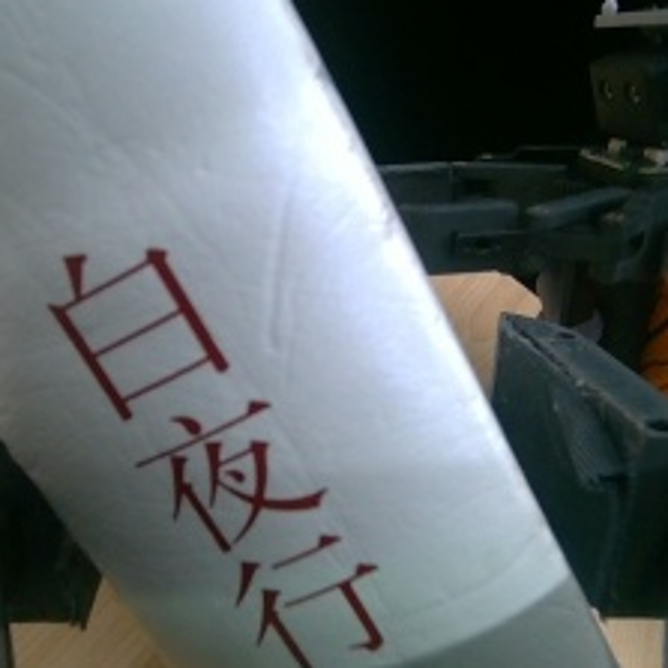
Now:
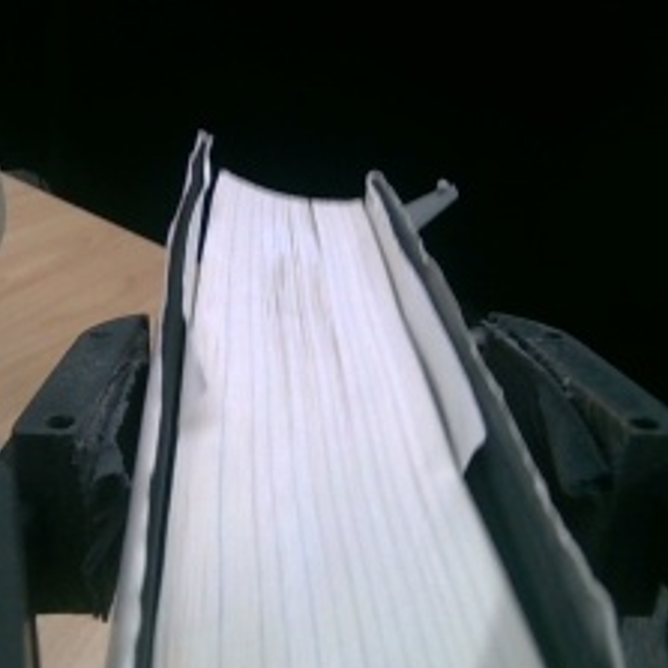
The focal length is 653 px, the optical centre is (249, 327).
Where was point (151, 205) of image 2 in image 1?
hidden
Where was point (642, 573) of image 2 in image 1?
on the gripper
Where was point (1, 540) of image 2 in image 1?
on the gripper
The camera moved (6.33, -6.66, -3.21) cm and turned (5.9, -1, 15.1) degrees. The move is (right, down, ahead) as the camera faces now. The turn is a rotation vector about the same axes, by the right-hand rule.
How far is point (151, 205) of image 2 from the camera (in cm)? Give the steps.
Match in image 1: hidden, so can't triangulate
Depth ≈ 140.4 cm
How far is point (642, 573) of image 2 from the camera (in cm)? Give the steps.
Match in image 1: it moves with the camera, so can't triangulate
Depth ≈ 7.2 cm
